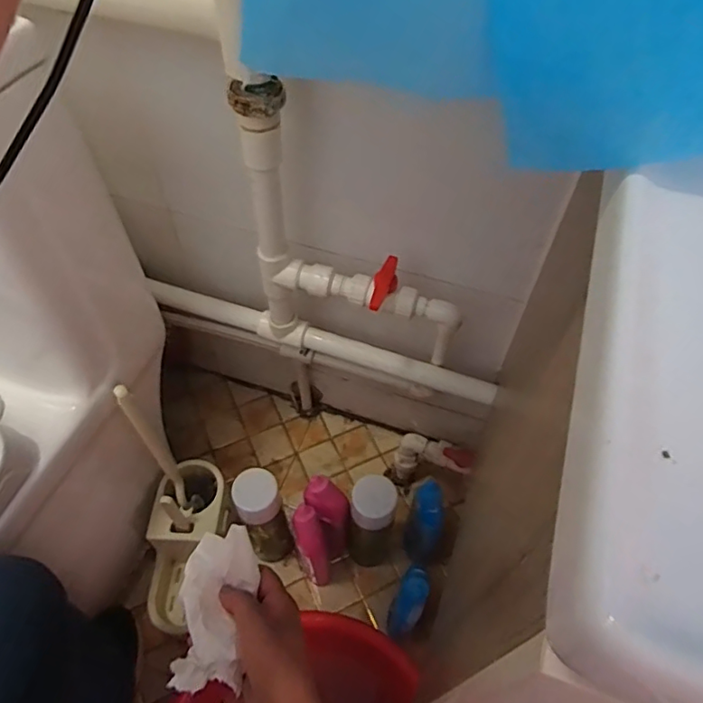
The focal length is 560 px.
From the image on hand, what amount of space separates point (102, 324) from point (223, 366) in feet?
1.540

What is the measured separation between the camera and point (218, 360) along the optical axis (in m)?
1.119

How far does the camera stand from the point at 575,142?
0.245 m

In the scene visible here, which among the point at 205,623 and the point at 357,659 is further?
the point at 357,659

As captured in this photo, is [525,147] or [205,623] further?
[205,623]

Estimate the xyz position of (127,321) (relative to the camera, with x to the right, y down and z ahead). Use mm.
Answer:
(-275, -37, 691)

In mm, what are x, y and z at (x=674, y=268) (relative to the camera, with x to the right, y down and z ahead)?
(331, -85, 577)

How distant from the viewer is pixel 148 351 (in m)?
0.744

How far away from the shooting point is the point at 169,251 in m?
0.851

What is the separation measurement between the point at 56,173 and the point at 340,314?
0.395m

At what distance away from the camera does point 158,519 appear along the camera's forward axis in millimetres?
853

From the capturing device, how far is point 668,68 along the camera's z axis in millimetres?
211

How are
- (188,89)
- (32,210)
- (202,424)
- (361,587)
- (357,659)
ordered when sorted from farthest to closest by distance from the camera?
(202,424), (361,587), (357,659), (188,89), (32,210)

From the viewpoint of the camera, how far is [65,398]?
0.709 metres

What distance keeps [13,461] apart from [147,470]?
303 mm

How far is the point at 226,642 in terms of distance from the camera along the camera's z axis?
1.436 feet

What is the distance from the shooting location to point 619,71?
21.6 centimetres

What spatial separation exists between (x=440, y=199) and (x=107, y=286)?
0.401m

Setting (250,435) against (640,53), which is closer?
(640,53)

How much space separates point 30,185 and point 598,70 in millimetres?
512

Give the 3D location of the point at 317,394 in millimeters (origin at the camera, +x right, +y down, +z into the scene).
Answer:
(-65, 82, 1081)

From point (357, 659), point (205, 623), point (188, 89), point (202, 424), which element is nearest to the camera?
point (205, 623)

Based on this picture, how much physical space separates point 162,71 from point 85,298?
28.2 centimetres
